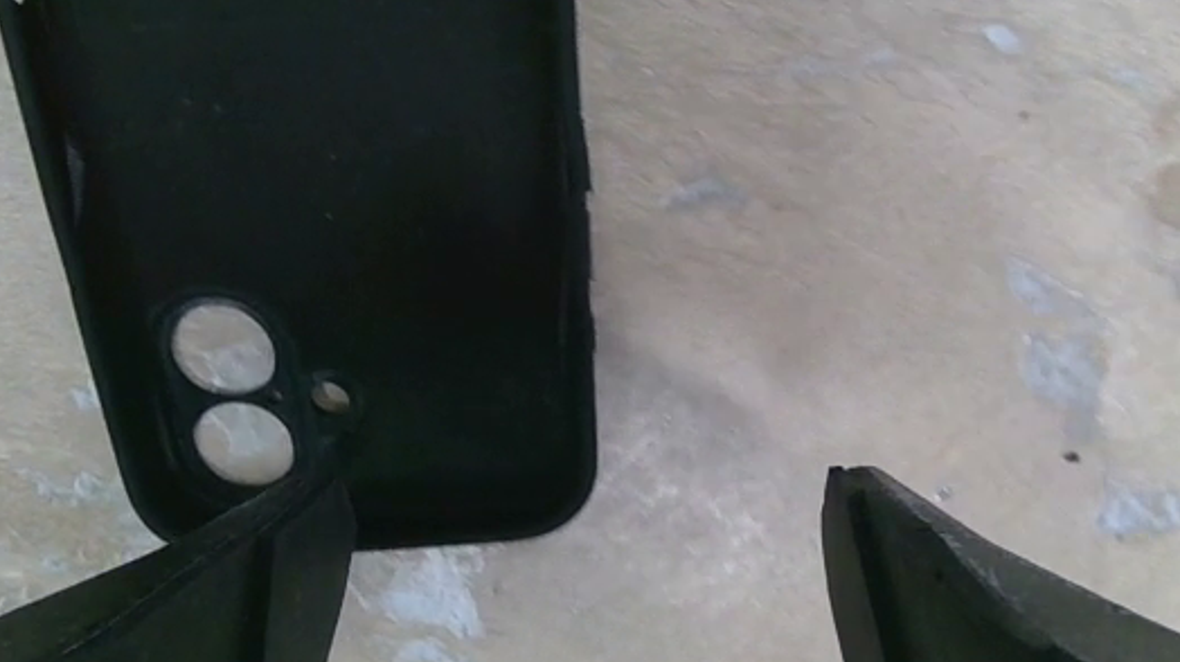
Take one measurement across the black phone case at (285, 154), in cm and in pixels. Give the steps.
Real size ≈ 7.8 cm
Endpoints: (39, 170), (583, 136)
Size in pixels = √((583 − 39)² + (170 − 136)²) = 545 px
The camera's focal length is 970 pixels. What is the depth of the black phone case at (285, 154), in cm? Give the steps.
Distance from the camera = focal length × real size / size in pixels = 970 × 7.8 / 545 = 13.9 cm
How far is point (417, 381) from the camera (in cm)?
16.1
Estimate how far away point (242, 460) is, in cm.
16.5
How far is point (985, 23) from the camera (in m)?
0.146
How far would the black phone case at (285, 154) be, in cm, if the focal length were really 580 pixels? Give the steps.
Distance from the camera = focal length × real size / size in pixels = 580 × 7.8 / 545 = 8.3 cm
